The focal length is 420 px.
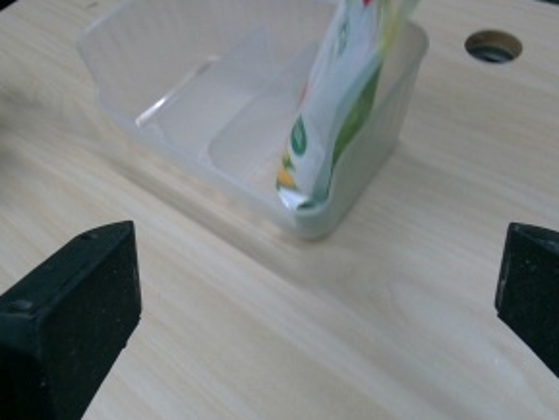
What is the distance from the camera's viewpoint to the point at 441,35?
40.2 cm

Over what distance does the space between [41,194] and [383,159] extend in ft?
0.947

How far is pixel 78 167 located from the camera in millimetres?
374

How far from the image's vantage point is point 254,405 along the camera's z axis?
0.249 meters

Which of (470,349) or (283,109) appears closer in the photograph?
(470,349)

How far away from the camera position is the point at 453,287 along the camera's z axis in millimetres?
270

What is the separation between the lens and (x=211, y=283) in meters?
0.295

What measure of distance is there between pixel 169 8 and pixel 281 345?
296mm

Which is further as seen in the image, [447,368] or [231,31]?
[231,31]

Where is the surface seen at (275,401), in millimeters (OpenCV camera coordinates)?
(-2, 114, 248)

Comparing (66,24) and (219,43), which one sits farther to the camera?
(66,24)

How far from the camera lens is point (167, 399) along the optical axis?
0.844 feet

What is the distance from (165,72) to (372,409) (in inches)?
12.98

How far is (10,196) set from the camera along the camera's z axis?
1.200ft

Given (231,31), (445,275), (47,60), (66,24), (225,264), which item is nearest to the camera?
(445,275)

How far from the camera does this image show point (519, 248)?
88 millimetres

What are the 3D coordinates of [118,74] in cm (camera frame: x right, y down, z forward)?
(-13.5, -11.4, 35.5)

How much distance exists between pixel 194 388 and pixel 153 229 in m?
0.125

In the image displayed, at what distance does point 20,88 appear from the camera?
44.8 centimetres

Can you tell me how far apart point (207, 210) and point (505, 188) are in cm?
22.2

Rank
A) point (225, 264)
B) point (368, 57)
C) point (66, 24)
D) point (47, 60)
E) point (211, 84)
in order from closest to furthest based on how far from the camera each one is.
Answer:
1. point (368, 57)
2. point (225, 264)
3. point (211, 84)
4. point (47, 60)
5. point (66, 24)

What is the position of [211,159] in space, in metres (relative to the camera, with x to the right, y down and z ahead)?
(-0.046, -0.034, 0.286)

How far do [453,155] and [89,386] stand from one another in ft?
1.022
